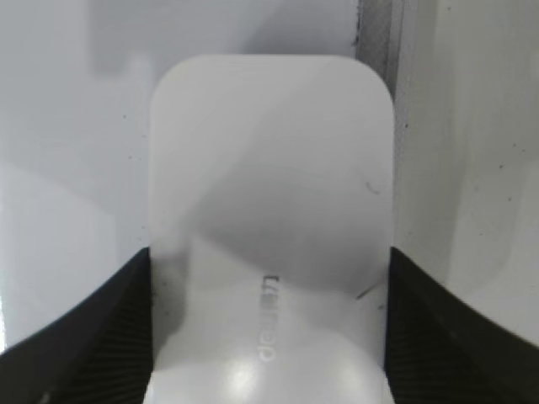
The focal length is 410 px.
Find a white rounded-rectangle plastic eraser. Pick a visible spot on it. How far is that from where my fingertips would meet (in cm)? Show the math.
Where the fingertips would meet: at (267, 273), depth: about 12.1 cm
White rounded-rectangle plastic eraser: at (269, 194), depth: about 10.3 cm
Forward = object depth - fingertip depth = 10.3 - 12.1 = -1.8 cm
Right of the fingertips: about 0.1 cm
Down from the fingertips: about -2.4 cm
Distance = sqrt(forward^2 + right^2 + down^2) = sqrt((-1.8)^2 + 0.1^2 + (-2.4)^2) = 3.0 cm
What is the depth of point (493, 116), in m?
0.142
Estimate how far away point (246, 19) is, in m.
0.130
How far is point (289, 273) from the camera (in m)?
0.104
